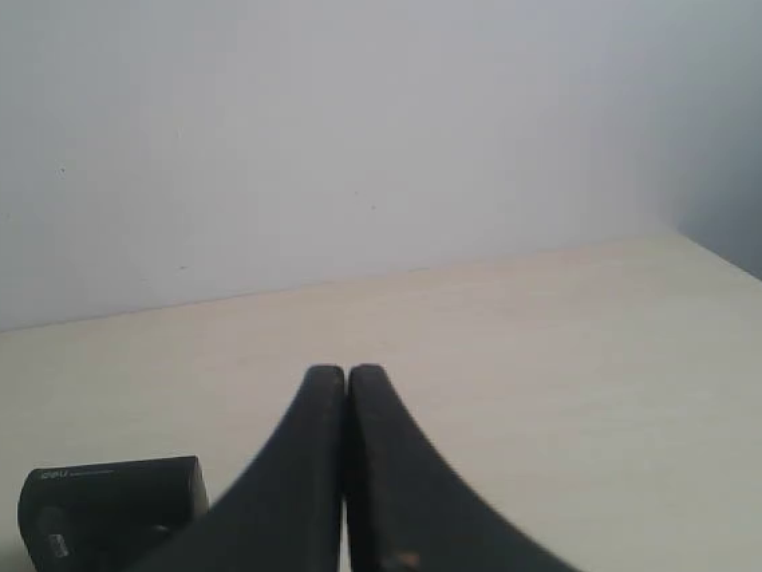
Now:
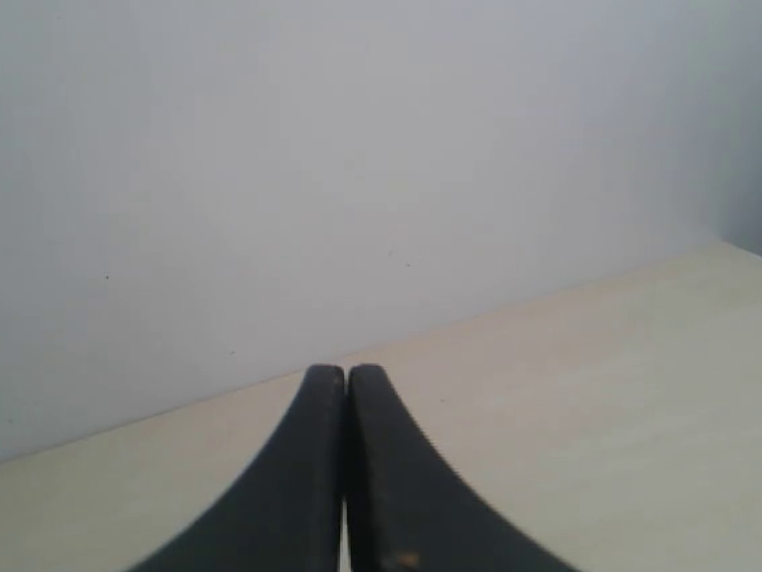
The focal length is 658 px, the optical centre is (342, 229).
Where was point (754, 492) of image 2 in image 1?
[670, 464]
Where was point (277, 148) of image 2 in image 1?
[259, 63]
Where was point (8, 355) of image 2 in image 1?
out of view
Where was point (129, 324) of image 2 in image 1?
[78, 222]
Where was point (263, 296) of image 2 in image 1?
[221, 215]
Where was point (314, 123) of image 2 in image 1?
[300, 44]
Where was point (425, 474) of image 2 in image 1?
on the gripper
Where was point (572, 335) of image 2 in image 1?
[519, 297]
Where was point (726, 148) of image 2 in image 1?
[698, 138]
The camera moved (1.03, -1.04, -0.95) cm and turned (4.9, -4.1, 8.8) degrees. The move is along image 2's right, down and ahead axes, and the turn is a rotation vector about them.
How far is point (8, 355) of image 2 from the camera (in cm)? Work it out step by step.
Match in image 1: out of view, so can't triangulate
Depth by eye ≈ 63.2 cm
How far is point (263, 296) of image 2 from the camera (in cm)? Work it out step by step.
Match in image 1: (221, 215)
Lens distortion: small
With the camera's turn undone = (221, 215) rotated by (-4.9, 4.1, -8.8) degrees = (272, 286)
Disparity in y = 286 − 296 = -10 px
Pixels from centre = 286 − 229 = 57 px
Depth = (focal length × move down − pixels from centre × move ahead) ÷ disparity = (658 × (-1.04) − 57 × (-0.95)) ÷ (-10) = (-684.32 − (-54.15)) ÷ (-10) = -630.17 ÷ (-10) = 63.0 cm
